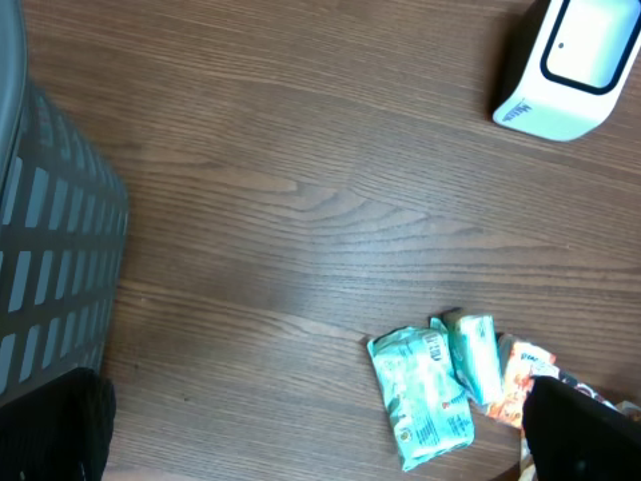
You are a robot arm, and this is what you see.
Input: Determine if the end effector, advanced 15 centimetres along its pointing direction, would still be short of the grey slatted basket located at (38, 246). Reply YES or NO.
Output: NO
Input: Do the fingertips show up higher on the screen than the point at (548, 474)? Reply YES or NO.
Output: YES
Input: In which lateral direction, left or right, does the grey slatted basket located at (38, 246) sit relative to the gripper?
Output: left
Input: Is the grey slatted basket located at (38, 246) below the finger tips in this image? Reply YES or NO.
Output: NO
